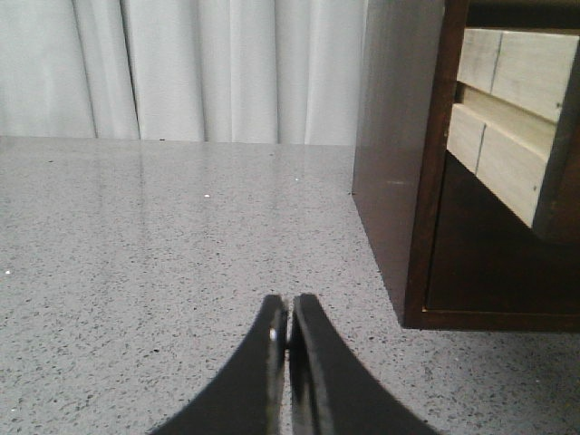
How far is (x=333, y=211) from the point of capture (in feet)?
1.527

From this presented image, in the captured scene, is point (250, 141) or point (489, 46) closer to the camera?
point (489, 46)

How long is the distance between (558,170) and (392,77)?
19.9 centimetres

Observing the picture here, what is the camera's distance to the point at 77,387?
229 millimetres

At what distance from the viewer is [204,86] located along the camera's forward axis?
2.326 feet

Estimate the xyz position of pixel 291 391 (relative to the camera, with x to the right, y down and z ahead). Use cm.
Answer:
(0.0, 4.4, 10.4)

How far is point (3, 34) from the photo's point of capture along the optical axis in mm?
671

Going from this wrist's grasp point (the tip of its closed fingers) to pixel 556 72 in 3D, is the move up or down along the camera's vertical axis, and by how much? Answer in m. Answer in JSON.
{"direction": "up", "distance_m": 0.072}

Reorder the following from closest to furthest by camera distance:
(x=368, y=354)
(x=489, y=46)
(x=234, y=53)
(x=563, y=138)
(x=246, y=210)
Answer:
1. (x=563, y=138)
2. (x=489, y=46)
3. (x=368, y=354)
4. (x=246, y=210)
5. (x=234, y=53)

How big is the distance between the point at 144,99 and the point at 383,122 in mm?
480

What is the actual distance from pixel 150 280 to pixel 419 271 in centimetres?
19.0

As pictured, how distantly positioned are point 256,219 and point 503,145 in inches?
11.48

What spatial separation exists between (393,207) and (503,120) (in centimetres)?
13.4

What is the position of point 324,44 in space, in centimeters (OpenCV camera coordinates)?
(5.2, -23.3, 67.7)

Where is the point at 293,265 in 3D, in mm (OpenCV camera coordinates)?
(2, 53, 354)

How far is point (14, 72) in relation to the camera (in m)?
0.693

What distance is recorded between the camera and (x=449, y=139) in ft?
0.779

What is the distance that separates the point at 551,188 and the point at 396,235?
0.521 ft

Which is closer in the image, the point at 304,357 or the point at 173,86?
the point at 304,357

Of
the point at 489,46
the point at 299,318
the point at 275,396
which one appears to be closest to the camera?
the point at 275,396

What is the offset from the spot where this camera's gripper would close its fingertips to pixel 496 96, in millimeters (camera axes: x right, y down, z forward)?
(85, -75, 69)

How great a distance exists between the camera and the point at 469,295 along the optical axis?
27.1cm

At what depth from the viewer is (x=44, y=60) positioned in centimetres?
68.6

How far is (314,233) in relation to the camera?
0.411 metres

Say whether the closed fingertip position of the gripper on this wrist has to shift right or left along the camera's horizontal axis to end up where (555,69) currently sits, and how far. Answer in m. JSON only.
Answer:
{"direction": "right", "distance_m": 0.083}

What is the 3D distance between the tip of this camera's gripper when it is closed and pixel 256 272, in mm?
228

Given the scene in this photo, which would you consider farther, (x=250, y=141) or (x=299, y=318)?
(x=250, y=141)
